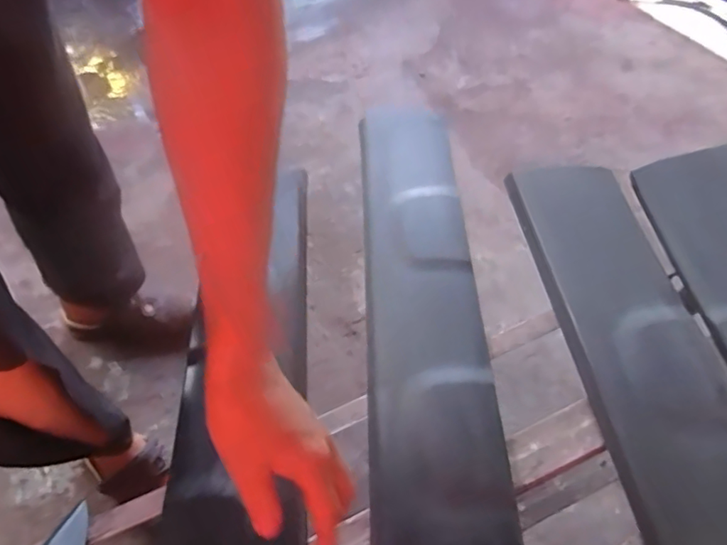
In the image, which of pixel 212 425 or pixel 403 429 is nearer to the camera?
pixel 212 425

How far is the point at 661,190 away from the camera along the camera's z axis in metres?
0.72

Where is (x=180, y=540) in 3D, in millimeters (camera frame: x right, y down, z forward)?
(-163, 241, 471)

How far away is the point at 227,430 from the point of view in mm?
360

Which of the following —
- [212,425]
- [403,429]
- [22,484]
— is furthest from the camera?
[22,484]

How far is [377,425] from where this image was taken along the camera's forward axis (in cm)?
53.0

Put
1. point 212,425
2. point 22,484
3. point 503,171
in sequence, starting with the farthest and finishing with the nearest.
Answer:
point 503,171 > point 22,484 > point 212,425

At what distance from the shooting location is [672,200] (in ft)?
2.32

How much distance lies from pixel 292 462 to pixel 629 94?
154.5 cm

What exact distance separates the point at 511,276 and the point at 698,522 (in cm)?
66.3

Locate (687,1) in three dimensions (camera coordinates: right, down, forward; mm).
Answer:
(1072, -885, 1891)

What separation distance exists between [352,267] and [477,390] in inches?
25.41

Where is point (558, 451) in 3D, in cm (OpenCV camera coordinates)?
(19.2, 17.8, 52.4)

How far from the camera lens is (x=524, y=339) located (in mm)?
611

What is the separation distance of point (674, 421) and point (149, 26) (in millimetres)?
550

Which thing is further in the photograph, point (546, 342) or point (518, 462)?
point (546, 342)

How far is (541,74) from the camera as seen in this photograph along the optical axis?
1607mm

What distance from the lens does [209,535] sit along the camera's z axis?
1.546 feet

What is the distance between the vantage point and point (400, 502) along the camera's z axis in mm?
473

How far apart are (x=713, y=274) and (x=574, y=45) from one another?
48.03 inches

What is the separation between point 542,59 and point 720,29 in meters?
0.62

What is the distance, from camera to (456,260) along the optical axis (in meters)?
0.66
